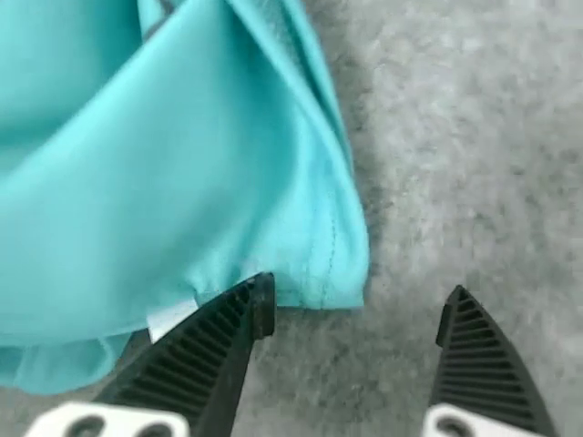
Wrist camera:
depth separation point 457,318 to point 529,279 (cm) = 2.1
viewer distance to point 557,225 (cm) = 12.7
real distance point 389,270 to point 212,337 (cm) = 5.7
depth of point 77,385 (cm) = 11.4
distance from camera to point 389,270 (cm) = 12.6
point 212,337 depth value (cm) = 9.8
